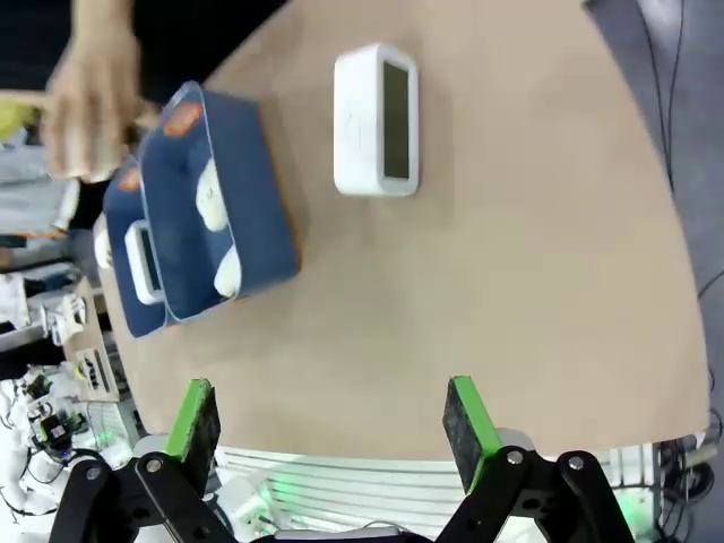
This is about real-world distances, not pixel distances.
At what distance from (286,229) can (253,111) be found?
170 mm

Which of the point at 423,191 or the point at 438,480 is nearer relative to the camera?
the point at 423,191

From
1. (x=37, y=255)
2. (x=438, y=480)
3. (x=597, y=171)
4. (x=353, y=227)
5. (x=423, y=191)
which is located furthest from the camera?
(x=37, y=255)

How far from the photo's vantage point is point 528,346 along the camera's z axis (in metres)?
0.344

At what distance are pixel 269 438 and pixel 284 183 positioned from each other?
387mm

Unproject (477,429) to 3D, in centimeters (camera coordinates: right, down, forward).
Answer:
(3.3, 4.3, 10.8)

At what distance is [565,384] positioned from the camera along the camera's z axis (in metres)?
0.327

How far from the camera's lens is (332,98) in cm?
43.3

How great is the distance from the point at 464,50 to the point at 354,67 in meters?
0.107

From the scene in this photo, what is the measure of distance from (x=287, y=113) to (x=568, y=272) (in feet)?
1.213

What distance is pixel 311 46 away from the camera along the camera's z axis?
44.1cm

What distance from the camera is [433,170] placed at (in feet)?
1.230

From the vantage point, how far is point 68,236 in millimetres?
4221

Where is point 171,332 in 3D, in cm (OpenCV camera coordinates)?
(-37.9, 10.5, 74.7)

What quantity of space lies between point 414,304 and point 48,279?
16.545 feet

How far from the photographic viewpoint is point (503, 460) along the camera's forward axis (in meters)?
0.094

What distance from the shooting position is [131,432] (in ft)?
5.476

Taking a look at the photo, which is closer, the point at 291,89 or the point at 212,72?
the point at 291,89

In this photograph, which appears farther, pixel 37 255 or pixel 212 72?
pixel 37 255

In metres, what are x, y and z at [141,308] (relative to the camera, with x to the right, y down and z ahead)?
(-0.407, 0.054, 0.680)

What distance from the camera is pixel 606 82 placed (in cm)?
26.6

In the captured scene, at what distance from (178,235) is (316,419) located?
335mm

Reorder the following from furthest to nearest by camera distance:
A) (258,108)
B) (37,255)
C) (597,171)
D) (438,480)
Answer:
(37,255), (438,480), (258,108), (597,171)
